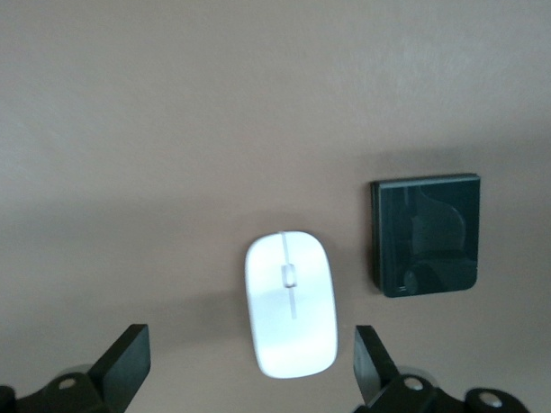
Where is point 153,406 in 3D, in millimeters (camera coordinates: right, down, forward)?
(-95, 155, 265)

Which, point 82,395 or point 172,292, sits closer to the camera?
point 82,395

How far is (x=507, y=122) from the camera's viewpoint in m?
0.245

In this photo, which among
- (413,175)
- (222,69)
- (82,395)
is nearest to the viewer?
(82,395)

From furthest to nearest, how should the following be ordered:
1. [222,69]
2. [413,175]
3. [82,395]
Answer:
[413,175] → [222,69] → [82,395]

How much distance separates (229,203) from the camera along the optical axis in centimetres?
24.2

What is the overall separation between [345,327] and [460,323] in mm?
92

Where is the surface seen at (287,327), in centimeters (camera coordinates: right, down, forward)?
(0.8, 8.3, 23.7)

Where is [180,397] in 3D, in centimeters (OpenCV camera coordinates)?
(-7.4, 14.8, 26.5)

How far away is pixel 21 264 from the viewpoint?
24.0 centimetres

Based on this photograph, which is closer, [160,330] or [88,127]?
[88,127]

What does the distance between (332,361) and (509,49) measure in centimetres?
24.7

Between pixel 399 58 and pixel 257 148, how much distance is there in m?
0.112

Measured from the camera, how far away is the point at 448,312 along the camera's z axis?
0.267 meters

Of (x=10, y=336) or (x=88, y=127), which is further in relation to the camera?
(x=10, y=336)

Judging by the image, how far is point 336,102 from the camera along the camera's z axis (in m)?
0.235

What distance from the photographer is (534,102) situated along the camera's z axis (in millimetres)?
244

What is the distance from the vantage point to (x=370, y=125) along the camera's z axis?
239mm

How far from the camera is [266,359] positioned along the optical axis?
0.793 feet

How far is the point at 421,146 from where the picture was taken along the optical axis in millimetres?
244

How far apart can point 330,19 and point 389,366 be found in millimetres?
206

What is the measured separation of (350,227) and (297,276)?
5.4cm

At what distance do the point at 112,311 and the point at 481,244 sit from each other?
0.906 feet
